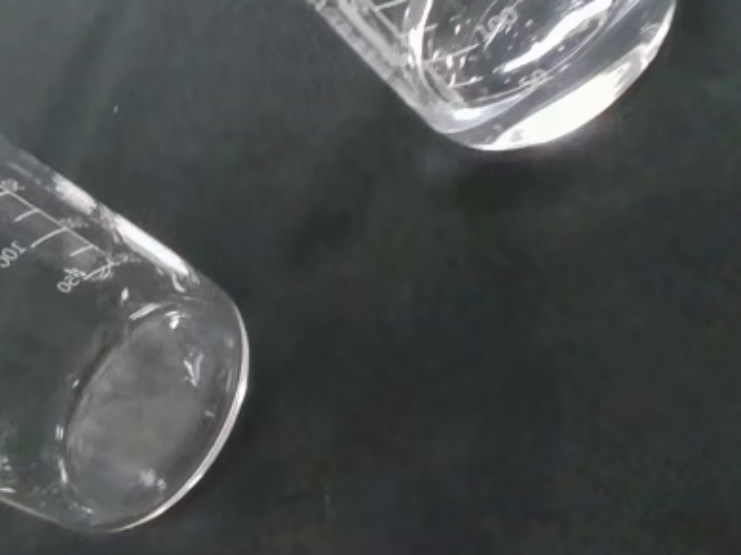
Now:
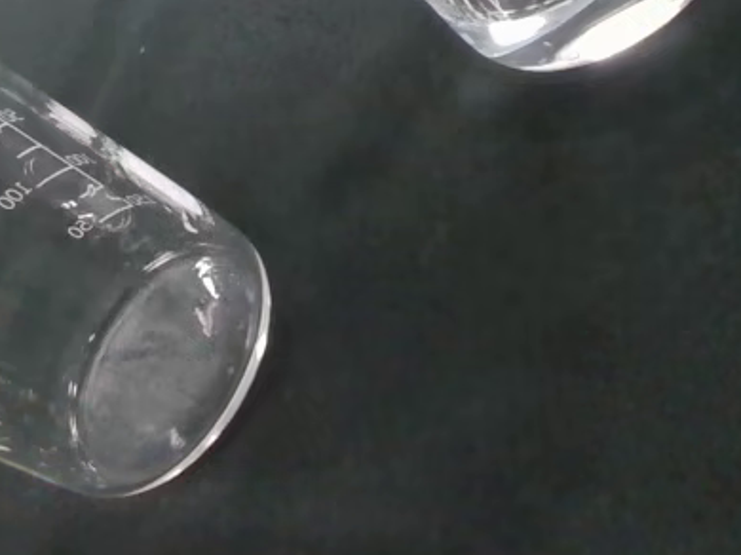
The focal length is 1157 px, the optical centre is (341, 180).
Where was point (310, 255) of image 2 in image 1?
[285, 310]
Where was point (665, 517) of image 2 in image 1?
[606, 547]
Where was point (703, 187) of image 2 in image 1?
[635, 259]
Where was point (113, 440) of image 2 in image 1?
[101, 479]
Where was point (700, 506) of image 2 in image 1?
[635, 537]
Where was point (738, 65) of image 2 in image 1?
[663, 153]
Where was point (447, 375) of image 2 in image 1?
[414, 422]
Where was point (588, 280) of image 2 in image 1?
[537, 339]
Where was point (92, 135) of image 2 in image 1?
[92, 206]
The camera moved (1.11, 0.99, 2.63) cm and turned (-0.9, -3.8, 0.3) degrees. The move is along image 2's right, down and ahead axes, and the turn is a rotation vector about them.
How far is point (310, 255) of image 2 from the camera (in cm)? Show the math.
Same point in image 1: (285, 310)
Lens distortion: small
Corrected for the turn = (285, 310) rotated by (0.9, 3.8, -0.3) degrees = (362, 292)
Disparity in x = 362 - 310 = 52 px
Pixels from centre = 362 - 341 = 21 px
Depth = (focal length · move right - pixels from centre · move ahead) / disparity = (1157 · 1.11 - 21 · 2.63) / 52 = (1284.27 - 55.23) / 52 = 1229.04 / 52 = 23.6 cm
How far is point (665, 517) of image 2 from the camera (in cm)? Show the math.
Same point in image 1: (606, 547)
Lens distortion: small
Corrected for the turn = (606, 547) rotated by (0.9, 3.8, -0.3) degrees = (689, 532)
Disparity in x = 689 - 665 = 24 px
Pixels from centre = 689 - 341 = 348 px
Depth = (focal length · move right - pixels from centre · move ahead) / disparity = (1157 · 1.11 - 348 · 2.63) / 24 = (1284.27 - 915.24) / 24 = 369.03 / 24 = 15.4 cm
